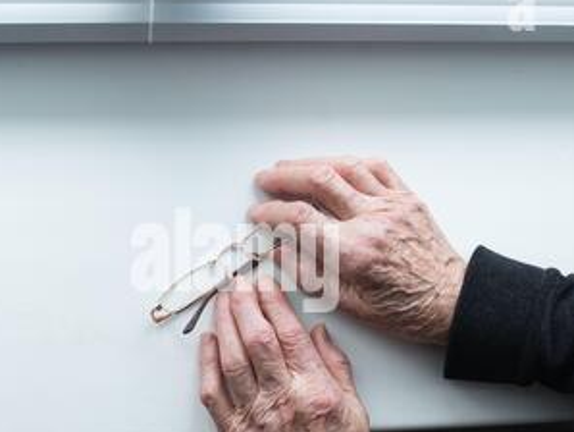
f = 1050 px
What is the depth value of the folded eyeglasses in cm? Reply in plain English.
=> 82.4 centimetres, roughly.
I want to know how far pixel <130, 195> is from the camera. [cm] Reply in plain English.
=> The depth is 82.3 centimetres.
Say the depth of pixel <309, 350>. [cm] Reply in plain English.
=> The camera is 80.4 centimetres from pixel <309, 350>.
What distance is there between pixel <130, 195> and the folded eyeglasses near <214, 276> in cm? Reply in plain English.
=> Around 9.2 centimetres, point to point.
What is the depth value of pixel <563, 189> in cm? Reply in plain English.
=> I'd estimate 87.1 centimetres.
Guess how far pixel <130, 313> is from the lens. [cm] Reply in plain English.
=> Roughly 80.7 centimetres.
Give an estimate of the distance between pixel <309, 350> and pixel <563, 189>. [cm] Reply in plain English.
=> Somewhere around 26.0 centimetres.
